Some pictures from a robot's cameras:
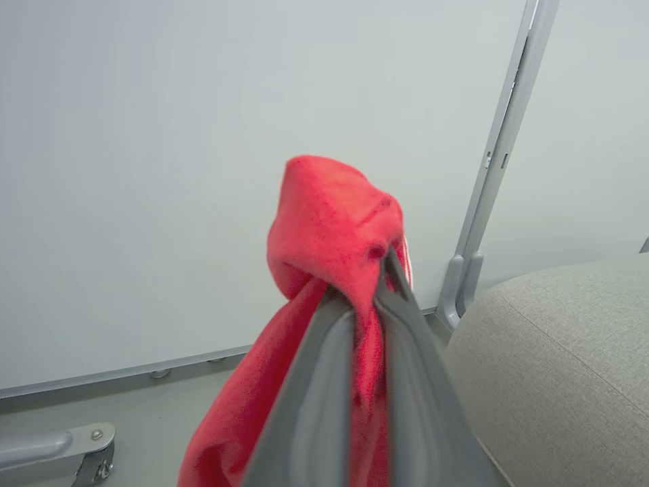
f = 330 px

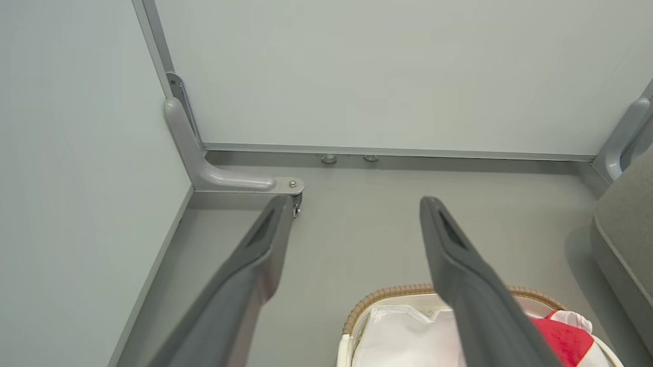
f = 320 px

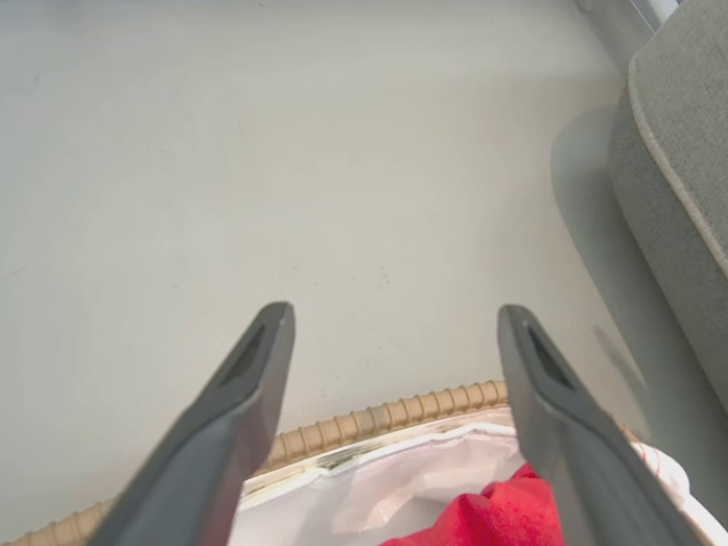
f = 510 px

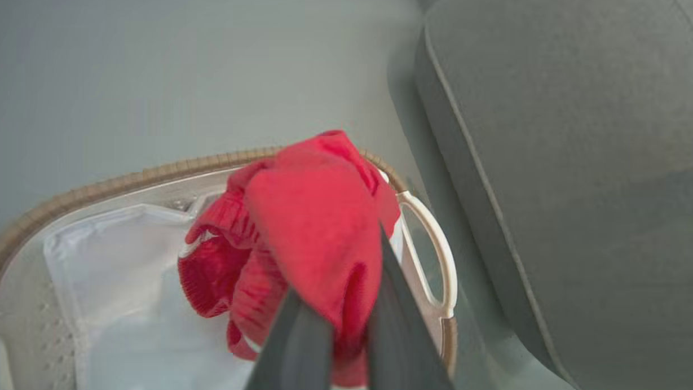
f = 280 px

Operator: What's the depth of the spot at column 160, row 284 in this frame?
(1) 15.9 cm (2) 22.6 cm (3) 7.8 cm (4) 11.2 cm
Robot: 2
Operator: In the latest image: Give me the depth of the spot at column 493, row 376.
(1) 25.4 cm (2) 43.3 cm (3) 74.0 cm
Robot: 2
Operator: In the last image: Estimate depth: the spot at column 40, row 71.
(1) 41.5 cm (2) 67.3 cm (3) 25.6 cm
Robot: 3
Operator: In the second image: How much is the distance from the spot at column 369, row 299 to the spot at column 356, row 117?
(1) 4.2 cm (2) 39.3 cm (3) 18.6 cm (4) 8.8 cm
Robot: 2
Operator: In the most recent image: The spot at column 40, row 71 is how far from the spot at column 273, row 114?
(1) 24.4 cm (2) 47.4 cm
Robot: 1
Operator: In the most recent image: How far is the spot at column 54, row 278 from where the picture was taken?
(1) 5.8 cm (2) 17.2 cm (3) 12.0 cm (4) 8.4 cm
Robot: 2
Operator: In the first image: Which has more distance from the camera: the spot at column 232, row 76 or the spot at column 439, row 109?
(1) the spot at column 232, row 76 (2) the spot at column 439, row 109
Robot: 2
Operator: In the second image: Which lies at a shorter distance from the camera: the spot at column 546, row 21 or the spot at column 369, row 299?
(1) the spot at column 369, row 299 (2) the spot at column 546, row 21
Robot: 1
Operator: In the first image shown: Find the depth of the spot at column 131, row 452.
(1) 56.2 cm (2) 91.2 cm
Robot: 1
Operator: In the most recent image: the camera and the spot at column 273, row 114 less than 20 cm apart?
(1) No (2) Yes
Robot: 1
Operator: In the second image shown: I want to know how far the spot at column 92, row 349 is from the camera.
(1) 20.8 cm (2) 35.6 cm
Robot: 2
